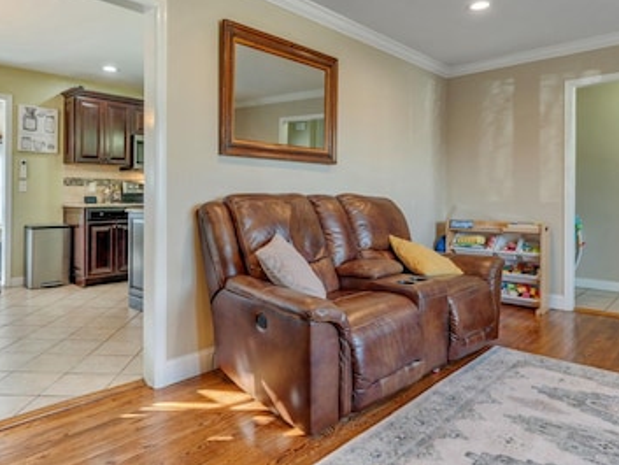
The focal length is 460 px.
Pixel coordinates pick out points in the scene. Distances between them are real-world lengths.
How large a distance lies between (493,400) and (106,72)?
5.03m

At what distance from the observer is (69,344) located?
3.12m

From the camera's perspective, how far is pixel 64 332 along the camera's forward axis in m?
3.38

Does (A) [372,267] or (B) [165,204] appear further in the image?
(A) [372,267]

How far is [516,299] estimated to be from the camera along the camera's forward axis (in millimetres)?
4611

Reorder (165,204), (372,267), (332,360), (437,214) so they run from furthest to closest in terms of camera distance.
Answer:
(437,214) > (372,267) > (165,204) > (332,360)

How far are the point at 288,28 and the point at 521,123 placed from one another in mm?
2706

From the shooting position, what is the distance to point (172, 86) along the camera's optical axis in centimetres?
249

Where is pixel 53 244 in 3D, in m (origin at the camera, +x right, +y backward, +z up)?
(-2.95, -5.04, -0.14)

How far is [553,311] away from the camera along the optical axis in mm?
4513

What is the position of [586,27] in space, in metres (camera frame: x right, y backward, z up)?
(2.25, -3.92, 1.70)

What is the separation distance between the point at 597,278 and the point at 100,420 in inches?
210

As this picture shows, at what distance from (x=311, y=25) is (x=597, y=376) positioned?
293 cm

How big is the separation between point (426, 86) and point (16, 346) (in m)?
4.34

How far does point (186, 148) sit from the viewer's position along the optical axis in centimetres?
260

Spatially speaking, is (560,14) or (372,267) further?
(560,14)

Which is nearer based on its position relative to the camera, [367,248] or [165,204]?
[165,204]

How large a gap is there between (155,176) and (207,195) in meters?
0.38

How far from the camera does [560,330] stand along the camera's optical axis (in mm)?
3882

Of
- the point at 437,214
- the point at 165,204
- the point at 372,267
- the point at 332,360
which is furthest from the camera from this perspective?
the point at 437,214

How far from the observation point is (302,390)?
2.05 m

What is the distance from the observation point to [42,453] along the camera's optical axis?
1859mm

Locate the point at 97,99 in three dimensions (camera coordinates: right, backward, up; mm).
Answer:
(-2595, -5265, 1623)
